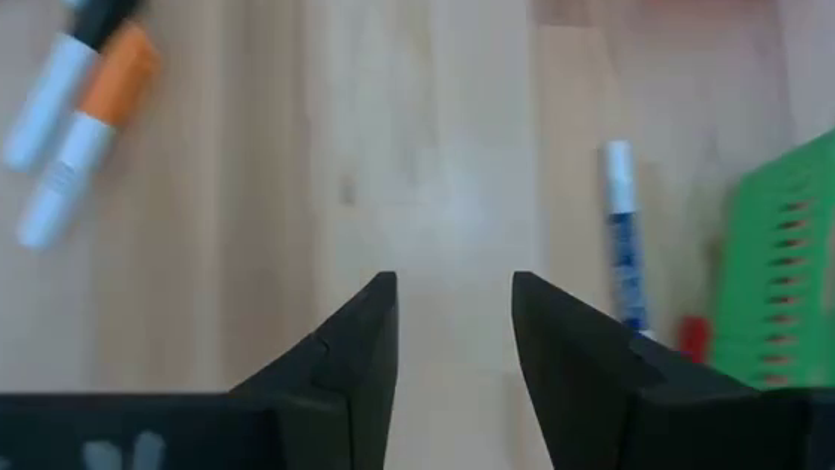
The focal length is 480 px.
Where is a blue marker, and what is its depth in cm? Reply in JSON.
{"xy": [620, 164], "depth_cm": 20.6}
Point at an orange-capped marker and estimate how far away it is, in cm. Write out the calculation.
Position in the image: (128, 69)
Edge pixels: (26, 246), (145, 35)
Span in pixels = sqrt((145 - 26)^2 + (246 - 35)^2) = 242 px
Physical span ≈ 8.6 cm
Distance = focal length * physical span / span in pixels = 480 * 8.6 / 242 = 17.1 cm
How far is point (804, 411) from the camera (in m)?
0.036
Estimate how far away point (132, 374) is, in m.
0.173
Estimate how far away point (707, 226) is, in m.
0.216
